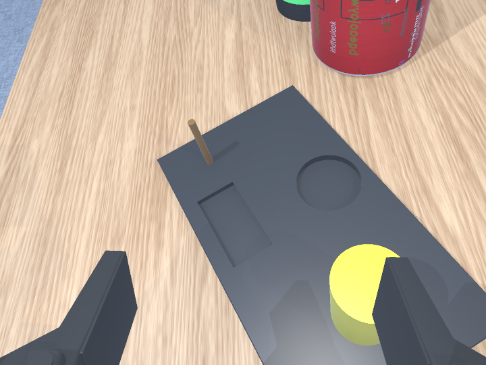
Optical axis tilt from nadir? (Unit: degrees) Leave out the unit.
33
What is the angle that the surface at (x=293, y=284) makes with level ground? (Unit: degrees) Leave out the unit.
0
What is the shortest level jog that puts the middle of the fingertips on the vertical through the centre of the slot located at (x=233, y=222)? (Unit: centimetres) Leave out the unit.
6.7
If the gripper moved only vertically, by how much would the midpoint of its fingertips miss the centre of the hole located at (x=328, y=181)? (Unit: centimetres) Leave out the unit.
8.7
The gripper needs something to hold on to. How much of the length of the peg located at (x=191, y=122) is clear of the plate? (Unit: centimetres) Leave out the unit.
3.9
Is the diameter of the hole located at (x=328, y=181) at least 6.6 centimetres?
No.
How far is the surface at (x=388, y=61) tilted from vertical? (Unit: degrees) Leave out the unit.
0
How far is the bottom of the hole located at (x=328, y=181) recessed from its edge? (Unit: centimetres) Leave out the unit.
0.5
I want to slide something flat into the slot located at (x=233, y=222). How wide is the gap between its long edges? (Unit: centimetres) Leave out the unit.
2.4
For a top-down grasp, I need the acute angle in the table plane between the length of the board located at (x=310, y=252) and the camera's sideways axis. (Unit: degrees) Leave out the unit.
62
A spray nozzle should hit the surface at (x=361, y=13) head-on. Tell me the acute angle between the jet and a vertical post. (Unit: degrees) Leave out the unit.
90
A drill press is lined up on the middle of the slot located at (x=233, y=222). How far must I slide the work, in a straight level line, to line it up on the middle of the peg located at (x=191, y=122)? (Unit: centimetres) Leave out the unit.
4.5
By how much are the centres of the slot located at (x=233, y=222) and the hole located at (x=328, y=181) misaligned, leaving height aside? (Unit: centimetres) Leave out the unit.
5.8
